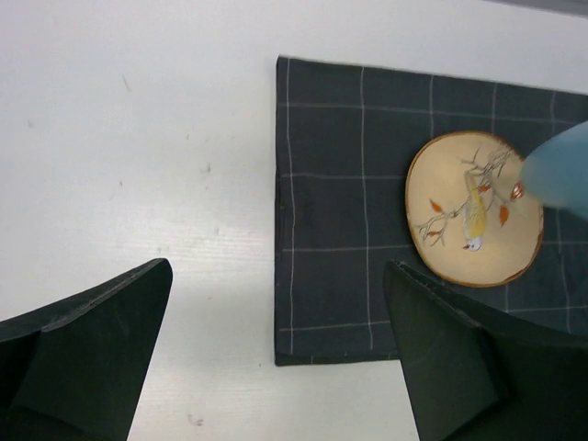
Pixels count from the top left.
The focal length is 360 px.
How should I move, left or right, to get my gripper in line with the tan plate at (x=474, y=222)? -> Right
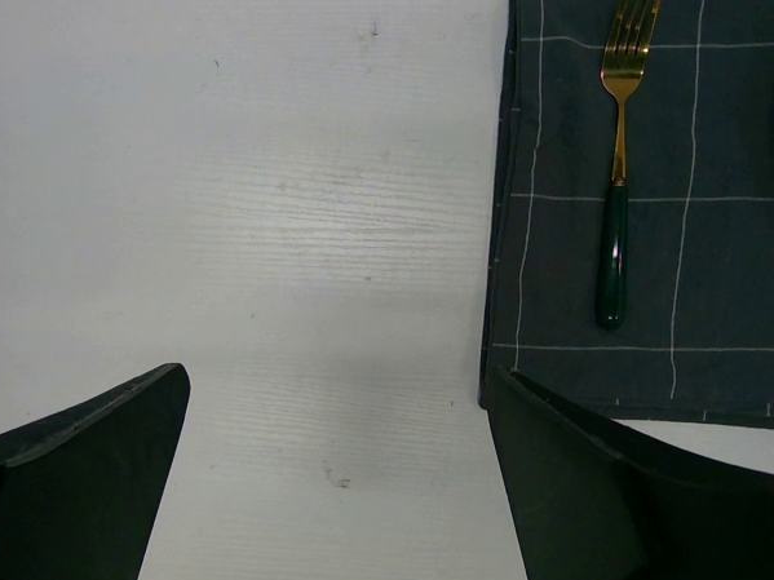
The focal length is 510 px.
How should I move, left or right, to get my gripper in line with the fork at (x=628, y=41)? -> Right
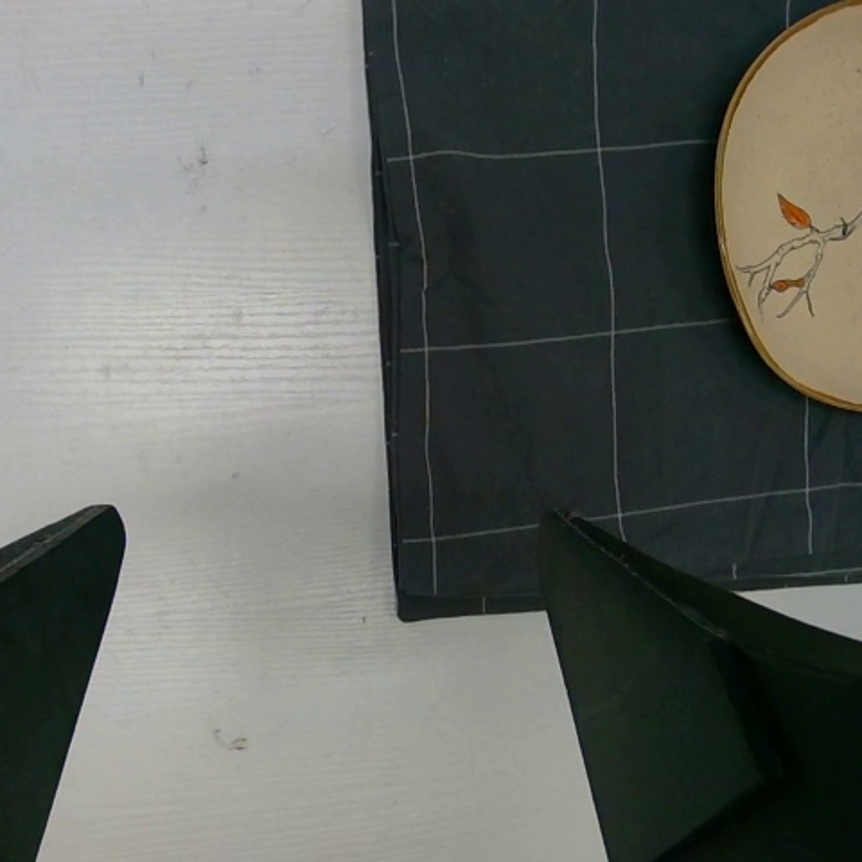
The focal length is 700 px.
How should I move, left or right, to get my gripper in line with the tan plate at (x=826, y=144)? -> Right
